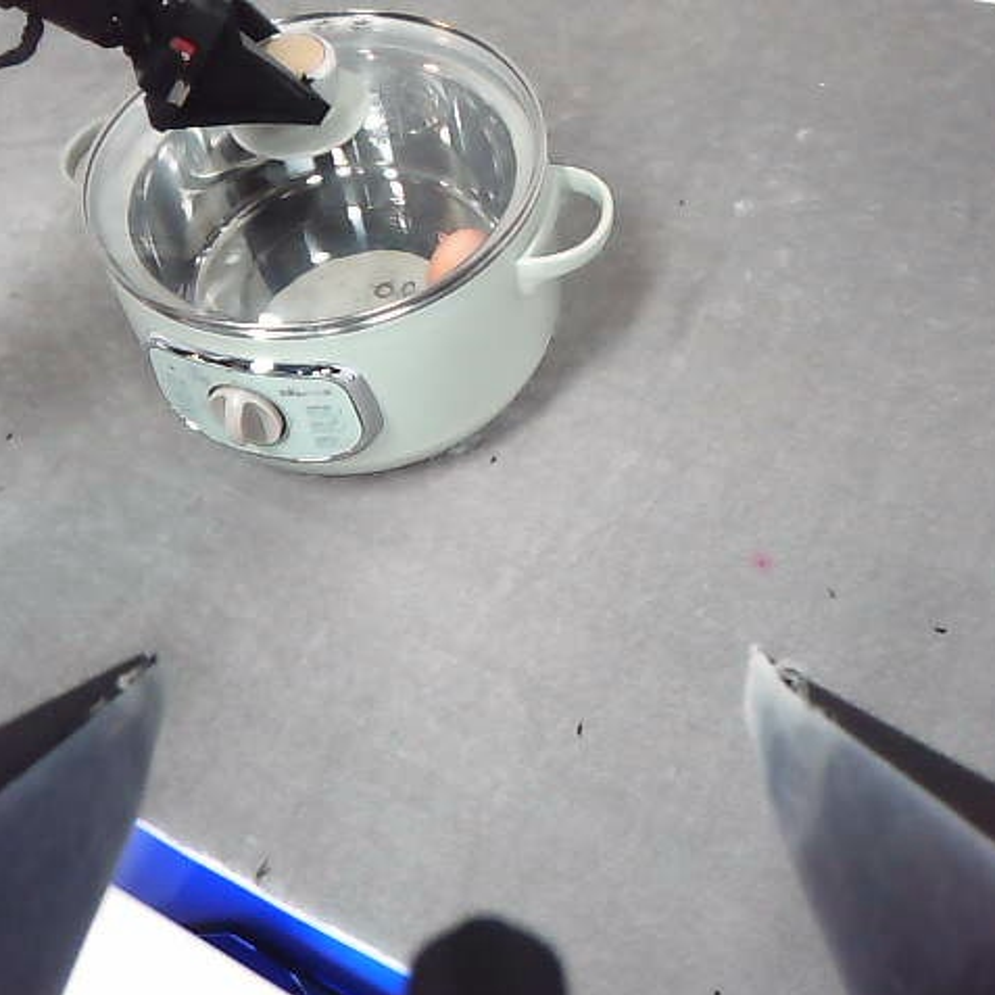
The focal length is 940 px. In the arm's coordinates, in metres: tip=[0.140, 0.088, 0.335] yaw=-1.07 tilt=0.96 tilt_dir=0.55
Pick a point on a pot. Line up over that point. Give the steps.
Pot: at (418, 386)
Where the gripper would land: (517, 977)
Offset right in the image ≈ -0.042 m
Offset up in the image ≈ 0.251 m
Image right, in the arm's axes = (cos(yaw), sin(yaw)) = (cos(-1.07), sin(-1.07)) = (0.480, -0.877)
Image up, in the arm's axes = (-sin(yaw), cos(yaw)) = (0.877, 0.480)
Move = offset right * image right + offset up * image up = -0.042 * (0.480, -0.877) + 0.251 * (0.877, 0.480) = (0.200, 0.157) m
Goal = tip + move = (0.140, 0.088) + (0.200, 0.157) = (0.340, 0.245) m
Distance to move = sqrt(0.200^2 + 0.157^2) = 0.254 m
Lined up already (within 0.02 m)? 0.254 >= 0.02, so no
